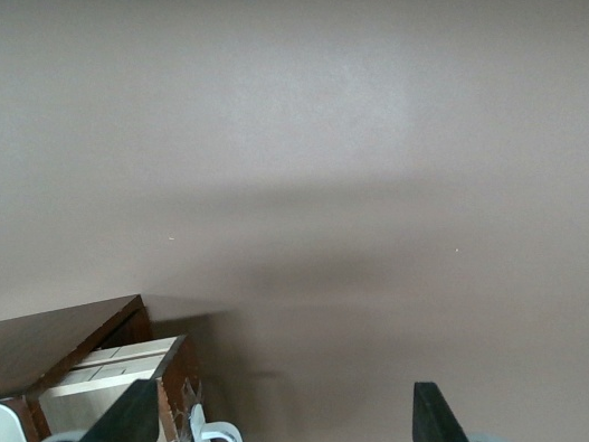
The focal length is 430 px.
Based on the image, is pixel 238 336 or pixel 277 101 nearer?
pixel 277 101

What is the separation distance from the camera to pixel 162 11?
1.528 feet

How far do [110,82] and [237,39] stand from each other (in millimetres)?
147

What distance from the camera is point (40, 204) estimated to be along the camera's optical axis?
51.3 centimetres

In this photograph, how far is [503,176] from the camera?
47.8 centimetres

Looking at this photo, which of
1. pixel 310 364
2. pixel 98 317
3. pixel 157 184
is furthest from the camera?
pixel 310 364

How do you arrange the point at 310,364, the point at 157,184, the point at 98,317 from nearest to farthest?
the point at 98,317
the point at 157,184
the point at 310,364

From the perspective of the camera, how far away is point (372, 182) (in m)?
0.487

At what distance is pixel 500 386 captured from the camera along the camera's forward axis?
0.526 m

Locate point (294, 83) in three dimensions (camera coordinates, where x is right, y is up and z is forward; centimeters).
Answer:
(0.0, 14.9, 47.2)

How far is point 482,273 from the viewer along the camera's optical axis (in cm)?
50.0

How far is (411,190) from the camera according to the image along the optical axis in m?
0.487

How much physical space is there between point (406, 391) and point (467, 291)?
148mm

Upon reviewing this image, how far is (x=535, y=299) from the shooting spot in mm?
502

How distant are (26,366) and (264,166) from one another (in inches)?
11.49

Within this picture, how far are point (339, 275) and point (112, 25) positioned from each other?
370 mm

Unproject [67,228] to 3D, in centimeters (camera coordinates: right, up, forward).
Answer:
(-26.5, -0.9, 51.7)

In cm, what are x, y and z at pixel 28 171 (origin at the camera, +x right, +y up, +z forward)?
(-30.3, 5.6, 50.7)

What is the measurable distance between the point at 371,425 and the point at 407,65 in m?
0.438

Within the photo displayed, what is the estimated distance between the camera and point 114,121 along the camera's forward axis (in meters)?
0.491

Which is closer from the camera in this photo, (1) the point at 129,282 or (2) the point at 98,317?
(2) the point at 98,317

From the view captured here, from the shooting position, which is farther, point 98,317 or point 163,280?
point 163,280

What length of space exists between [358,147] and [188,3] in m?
0.234
